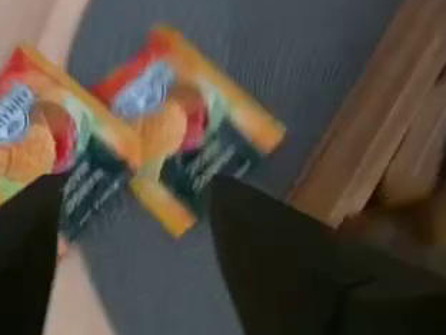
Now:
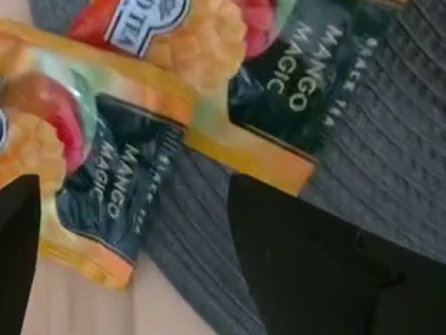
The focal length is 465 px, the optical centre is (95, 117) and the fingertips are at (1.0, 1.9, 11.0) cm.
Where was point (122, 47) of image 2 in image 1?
[116, 112]
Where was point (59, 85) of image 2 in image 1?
[71, 117]
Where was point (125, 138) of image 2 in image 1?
[98, 164]
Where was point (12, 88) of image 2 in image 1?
[39, 106]
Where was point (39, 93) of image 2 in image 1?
[56, 117]
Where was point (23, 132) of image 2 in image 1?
[36, 136]
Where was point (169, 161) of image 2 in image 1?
[116, 189]
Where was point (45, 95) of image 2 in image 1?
[59, 119]
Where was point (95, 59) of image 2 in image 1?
[99, 111]
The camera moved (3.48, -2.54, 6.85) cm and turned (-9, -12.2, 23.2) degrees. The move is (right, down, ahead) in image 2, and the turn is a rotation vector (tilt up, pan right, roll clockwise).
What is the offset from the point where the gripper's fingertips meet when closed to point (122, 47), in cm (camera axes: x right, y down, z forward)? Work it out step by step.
In image 1: (116, 112)
Lens distortion: small
Corrected for the turn = (116, 112) rotated by (9, 12.2, -23.2) degrees = (197, 10)
Parallax in x = 197 − 122 = 75 px
Pixels from centre = 197 − 95 = 102 px
Depth = (focal length × move right − pixels from centre × move ahead) ÷ parallax = (465 × 3.48 − 102 × 6.85) ÷ 75 = (1618.2 − 698.7) ÷ 75 = 919.5 ÷ 75 = 12.3 cm
Right of the camera = (x − centre x) × depth ÷ focal length = (122 − 95) × 12.3 ÷ 465 = 0.7 cm
Down from the camera = (y − centre y) × depth ÷ focal length = (47 − 117) × 12.3 ÷ 465 = -1.9 cm
Offset = (right, down, depth) − fingertips = (0.7, -1.9, 12.3) − (1.0, 1.9, 11.0) = (-0.3, -3.8, 1.3) cm
Between the fingers? no
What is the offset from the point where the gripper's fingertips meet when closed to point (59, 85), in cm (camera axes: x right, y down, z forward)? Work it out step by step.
In image 1: (71, 117)
Lens distortion: small
Corrected for the turn = (71, 117) rotated by (9, 12.2, -23.2) degrees = (155, 34)
Parallax in x = 155 − 59 = 96 px
Pixels from centre = 155 − 95 = 60 px
Depth = (focal length × move right − pixels from centre × move ahead) ÷ parallax = (465 × 3.48 − 60 × 6.85) ÷ 96 = (1618.2 − 411) ÷ 96 = 1207.2 ÷ 96 = 12.6 cm
Right of the camera = (x − centre x) × depth ÷ focal length = (59 − 95) × 12.6 ÷ 465 = -1.0 cm
Down from the camera = (y − centre y) × depth ÷ focal length = (85 − 117) × 12.6 ÷ 465 = -0.9 cm
Offset = (right, down, depth) − fingertips = (-1.0, -0.9, 12.6) − (1.0, 1.9, 11.0) = (-2.0, -2.8, 1.6) cm
Between the fingers? no
